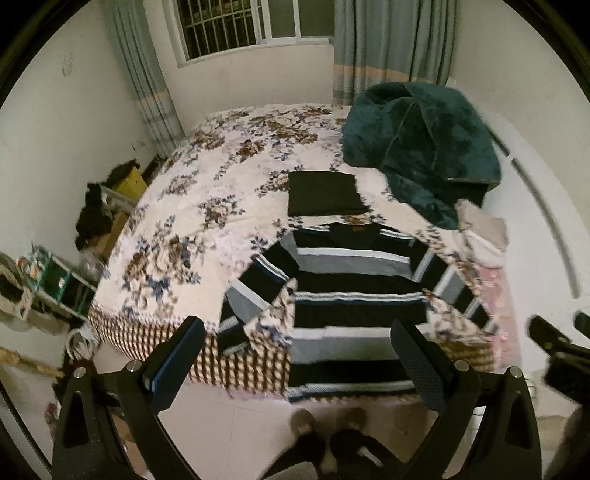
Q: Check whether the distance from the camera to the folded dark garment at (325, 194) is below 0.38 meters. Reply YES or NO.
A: NO
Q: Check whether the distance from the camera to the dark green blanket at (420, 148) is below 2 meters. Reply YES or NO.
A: YES
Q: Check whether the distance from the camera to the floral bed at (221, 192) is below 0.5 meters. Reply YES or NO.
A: NO
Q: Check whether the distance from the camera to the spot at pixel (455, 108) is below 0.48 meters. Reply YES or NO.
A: NO
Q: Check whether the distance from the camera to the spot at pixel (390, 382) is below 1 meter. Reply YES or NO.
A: YES
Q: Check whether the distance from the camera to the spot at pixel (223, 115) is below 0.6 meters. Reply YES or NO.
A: NO
